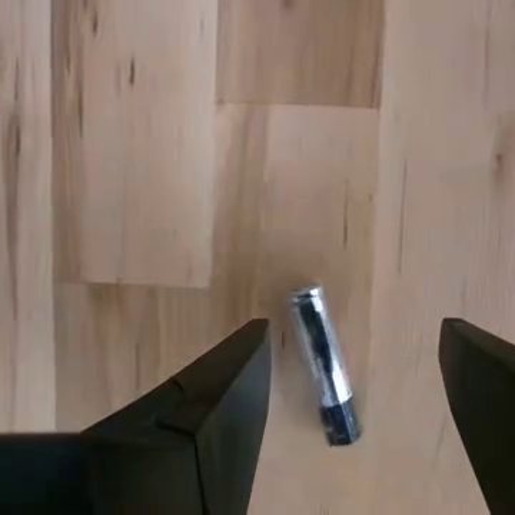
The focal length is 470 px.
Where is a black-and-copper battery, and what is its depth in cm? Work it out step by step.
Location: (316, 336)
Edge pixels: (302, 289), (348, 444)
Apparent size = sqrt((348 - 302)^2 + (444 - 289)^2) = 162 px
True size: about 4.4 cm
Distance from the camera = focal length * true size / apparent size = 470 * 4.4 / 162 = 12.8 cm
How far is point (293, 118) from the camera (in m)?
0.124
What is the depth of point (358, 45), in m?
0.122
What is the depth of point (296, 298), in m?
0.124
